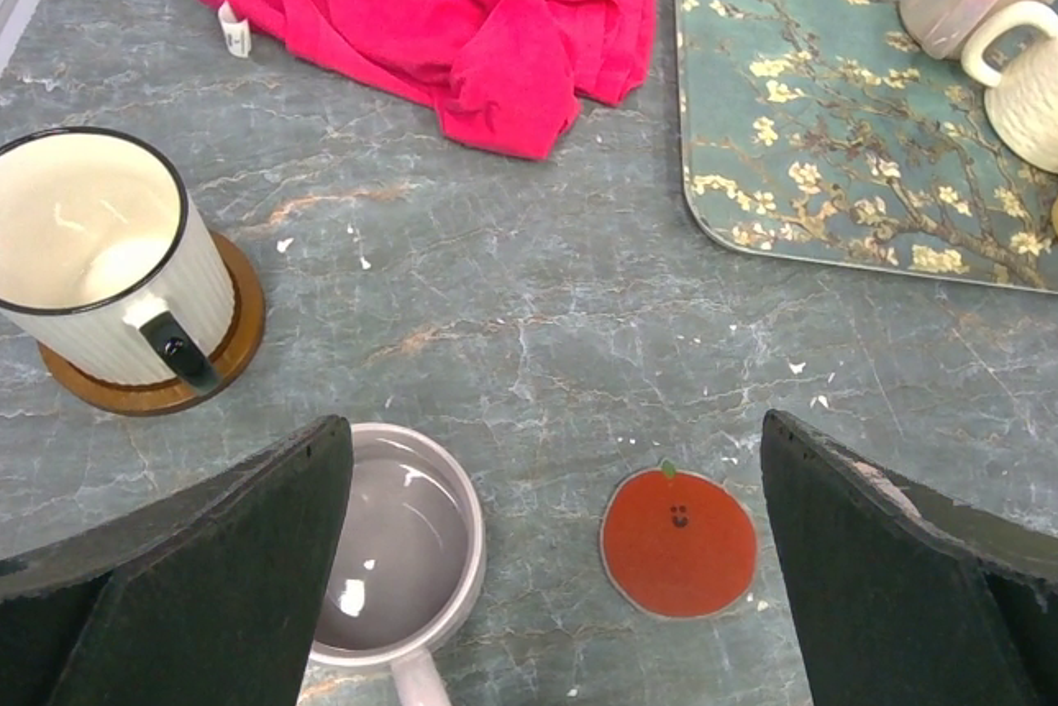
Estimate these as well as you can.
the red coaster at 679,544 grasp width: 0.086 m.
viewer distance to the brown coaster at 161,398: 0.351 m.
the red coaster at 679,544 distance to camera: 0.381 m.
